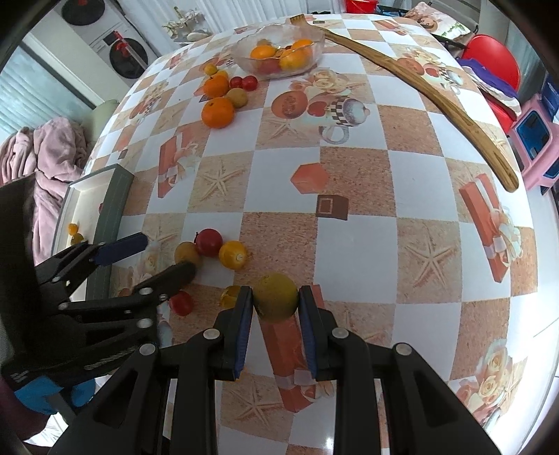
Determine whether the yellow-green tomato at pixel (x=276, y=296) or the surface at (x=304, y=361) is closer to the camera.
The yellow-green tomato at pixel (x=276, y=296)

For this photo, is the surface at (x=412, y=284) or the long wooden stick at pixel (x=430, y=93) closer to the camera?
The surface at (x=412, y=284)

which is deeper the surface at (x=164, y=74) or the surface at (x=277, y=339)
The surface at (x=164, y=74)

